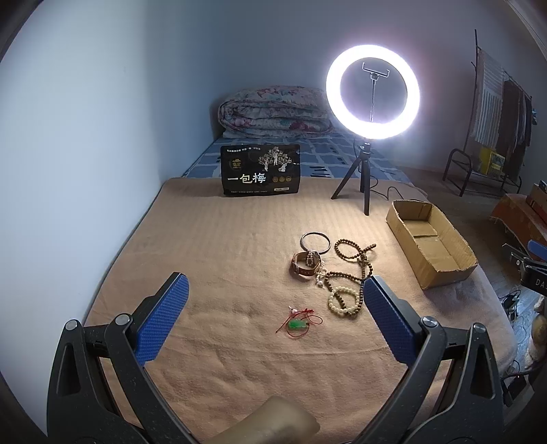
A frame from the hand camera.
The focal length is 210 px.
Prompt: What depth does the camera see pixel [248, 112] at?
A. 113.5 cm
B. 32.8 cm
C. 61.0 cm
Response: A. 113.5 cm

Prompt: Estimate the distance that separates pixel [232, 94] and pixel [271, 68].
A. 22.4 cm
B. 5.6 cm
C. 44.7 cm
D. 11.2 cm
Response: C. 44.7 cm

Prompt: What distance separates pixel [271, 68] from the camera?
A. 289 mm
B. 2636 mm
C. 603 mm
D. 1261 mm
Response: D. 1261 mm

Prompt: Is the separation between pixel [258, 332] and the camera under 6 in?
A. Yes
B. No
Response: B. No

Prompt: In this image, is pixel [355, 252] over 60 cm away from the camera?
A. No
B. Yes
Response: A. No

